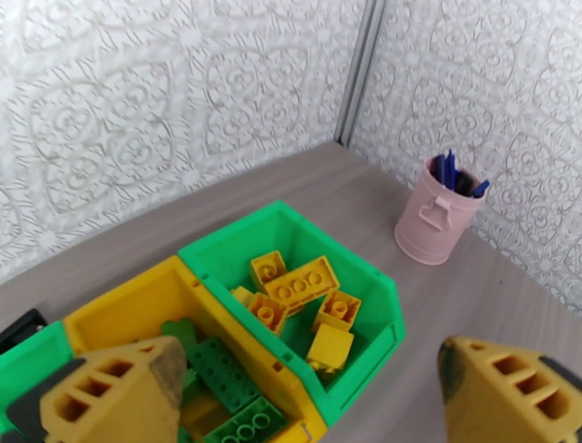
[INFO] the yellow bin located at (120,304) lateral position vs fingertips: left 14.6cm
[INFO] end effector to the yellow bin located at (120,304) axial: 8.2cm
